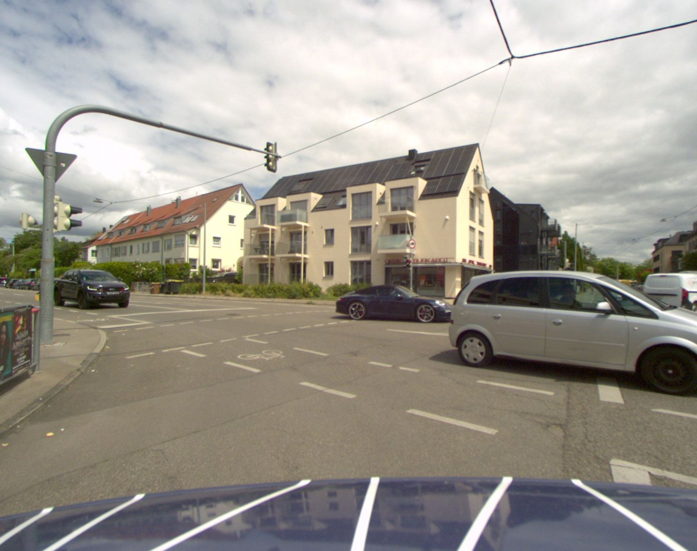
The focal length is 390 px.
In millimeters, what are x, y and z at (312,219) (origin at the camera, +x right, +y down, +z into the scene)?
(-3014, -4918, 34660)

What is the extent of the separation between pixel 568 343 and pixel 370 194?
95.0 ft

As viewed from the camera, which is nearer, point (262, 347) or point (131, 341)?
point (262, 347)

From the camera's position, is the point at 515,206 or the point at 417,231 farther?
the point at 515,206

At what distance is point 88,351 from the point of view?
8605 millimetres

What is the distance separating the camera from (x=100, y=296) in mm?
18052

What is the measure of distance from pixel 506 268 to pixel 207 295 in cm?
3051

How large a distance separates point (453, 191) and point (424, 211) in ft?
8.44

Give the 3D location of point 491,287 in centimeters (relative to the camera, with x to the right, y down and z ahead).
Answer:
(236, 20, 624)

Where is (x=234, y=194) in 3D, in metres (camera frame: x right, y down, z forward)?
(-14.56, -10.37, 52.07)

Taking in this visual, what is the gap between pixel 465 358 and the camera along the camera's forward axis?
6.40 m

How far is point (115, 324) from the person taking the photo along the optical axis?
45.1 feet

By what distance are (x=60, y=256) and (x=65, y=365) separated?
257ft

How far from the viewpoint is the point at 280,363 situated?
24.8 ft

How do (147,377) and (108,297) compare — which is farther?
(108,297)

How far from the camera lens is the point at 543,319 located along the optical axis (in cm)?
548

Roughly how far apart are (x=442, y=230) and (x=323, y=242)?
10749 millimetres

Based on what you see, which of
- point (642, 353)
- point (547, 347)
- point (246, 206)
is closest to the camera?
point (642, 353)

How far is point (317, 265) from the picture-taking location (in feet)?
112

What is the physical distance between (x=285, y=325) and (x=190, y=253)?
39.0 metres

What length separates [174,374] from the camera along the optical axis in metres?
6.92

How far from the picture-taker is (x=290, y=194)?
1555 inches

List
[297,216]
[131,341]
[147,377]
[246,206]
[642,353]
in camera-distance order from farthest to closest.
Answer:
[246,206], [297,216], [131,341], [147,377], [642,353]
